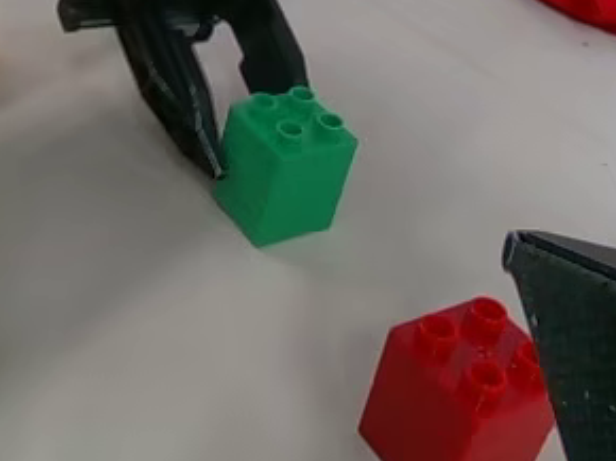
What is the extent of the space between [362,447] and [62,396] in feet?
0.258

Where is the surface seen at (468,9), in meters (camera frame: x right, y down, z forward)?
(0.092, -0.129, 0.497)

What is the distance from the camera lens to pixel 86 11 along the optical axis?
12.25 inches

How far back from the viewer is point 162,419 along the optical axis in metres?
0.216

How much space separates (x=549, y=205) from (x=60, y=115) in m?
0.192

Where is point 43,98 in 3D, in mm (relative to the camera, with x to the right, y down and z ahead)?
(-108, -54, 331)

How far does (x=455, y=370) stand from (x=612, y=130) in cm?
23.3

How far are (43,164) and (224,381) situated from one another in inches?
4.61

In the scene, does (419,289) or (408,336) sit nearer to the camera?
(408,336)

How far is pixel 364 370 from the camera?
244 mm

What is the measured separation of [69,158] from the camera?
0.985ft

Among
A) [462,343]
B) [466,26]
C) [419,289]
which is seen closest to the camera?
[462,343]

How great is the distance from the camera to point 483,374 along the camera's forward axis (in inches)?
7.78

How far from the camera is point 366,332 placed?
0.845 feet

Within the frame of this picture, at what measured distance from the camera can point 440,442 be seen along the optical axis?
201 millimetres

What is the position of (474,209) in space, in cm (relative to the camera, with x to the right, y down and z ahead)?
(6.1, -0.8, 32.1)

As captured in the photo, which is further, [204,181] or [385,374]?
[204,181]

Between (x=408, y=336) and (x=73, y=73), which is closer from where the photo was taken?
(x=408, y=336)

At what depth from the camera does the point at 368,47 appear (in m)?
0.428

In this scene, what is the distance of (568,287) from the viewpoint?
0.311ft

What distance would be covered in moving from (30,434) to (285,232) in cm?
11.3

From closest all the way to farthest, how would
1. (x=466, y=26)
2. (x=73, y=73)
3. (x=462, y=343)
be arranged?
(x=462, y=343)
(x=73, y=73)
(x=466, y=26)

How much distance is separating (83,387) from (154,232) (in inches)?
2.83
